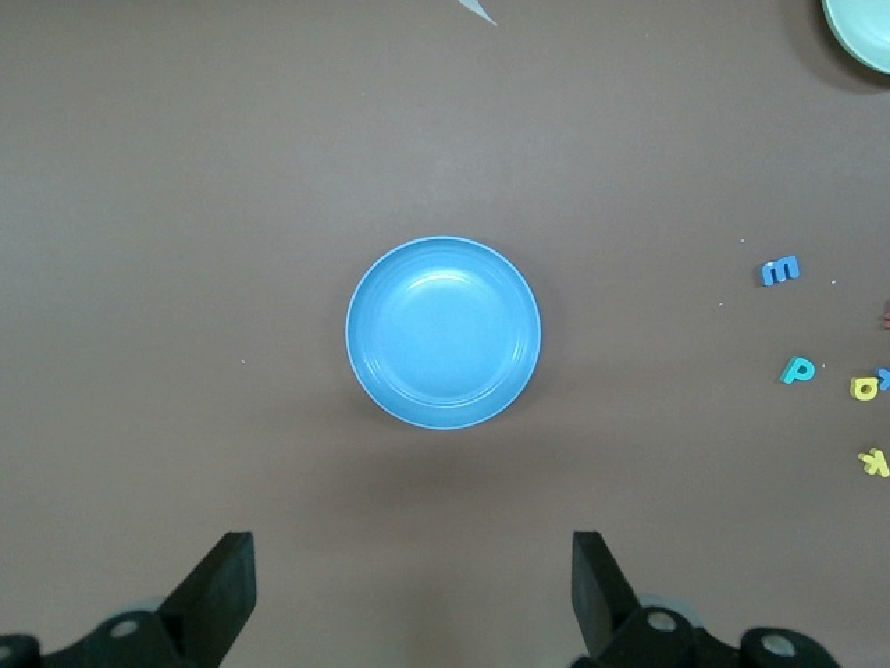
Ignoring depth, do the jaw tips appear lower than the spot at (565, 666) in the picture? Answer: no
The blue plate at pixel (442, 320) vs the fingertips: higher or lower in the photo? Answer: higher
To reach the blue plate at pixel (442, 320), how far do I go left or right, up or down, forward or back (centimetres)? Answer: right 0 centimeters; up 5 centimeters; forward 40 centimeters
